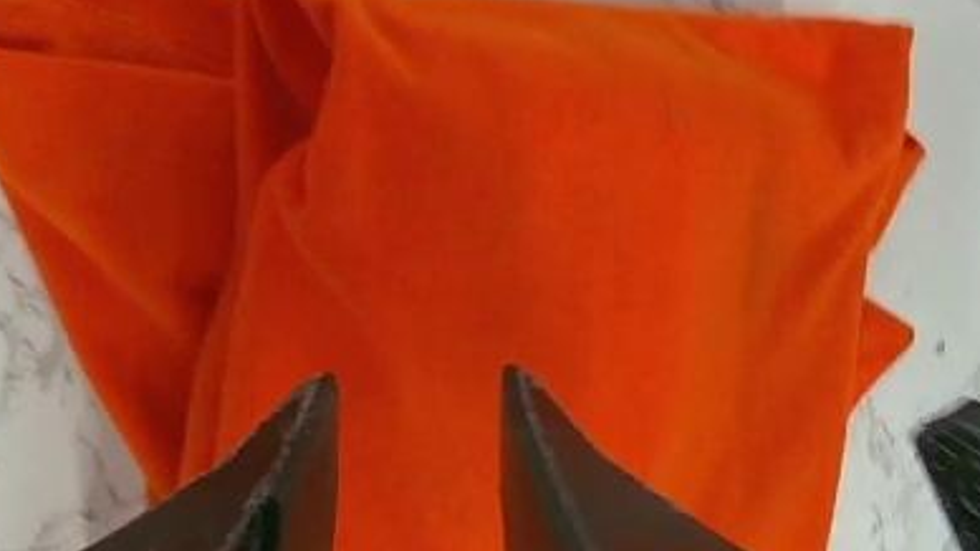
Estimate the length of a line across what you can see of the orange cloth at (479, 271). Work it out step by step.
Actual size: about 21.5 cm
Opposite edges: (124, 436), (906, 74)
Size in the image = sqrt((906 - 124)^2 + (436 - 74)^2) = 862 px
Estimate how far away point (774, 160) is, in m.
0.237
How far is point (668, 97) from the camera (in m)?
0.215
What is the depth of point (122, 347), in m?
0.217
